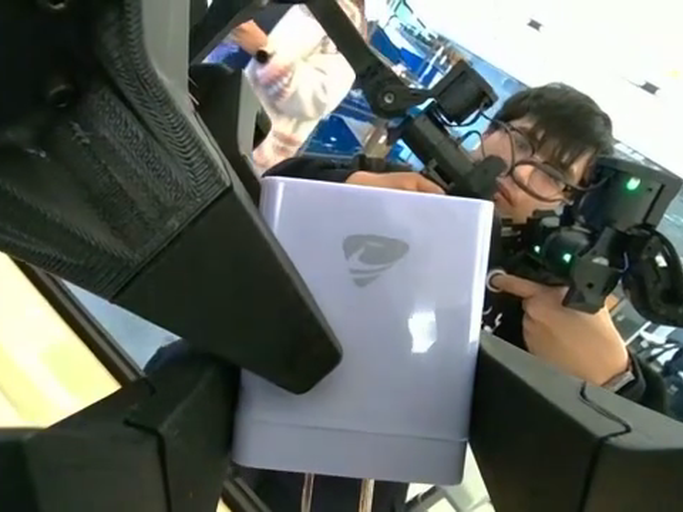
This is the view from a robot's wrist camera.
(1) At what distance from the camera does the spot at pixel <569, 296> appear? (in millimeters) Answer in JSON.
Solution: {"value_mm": 351}
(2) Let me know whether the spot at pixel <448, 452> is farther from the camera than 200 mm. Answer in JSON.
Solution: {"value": false}
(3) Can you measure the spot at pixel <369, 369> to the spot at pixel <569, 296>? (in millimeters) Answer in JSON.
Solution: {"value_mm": 310}
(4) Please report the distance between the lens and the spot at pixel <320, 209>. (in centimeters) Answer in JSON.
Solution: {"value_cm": 8.7}
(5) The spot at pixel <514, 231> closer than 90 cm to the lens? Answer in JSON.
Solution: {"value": true}
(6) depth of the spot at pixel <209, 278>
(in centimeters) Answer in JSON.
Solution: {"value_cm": 7.4}
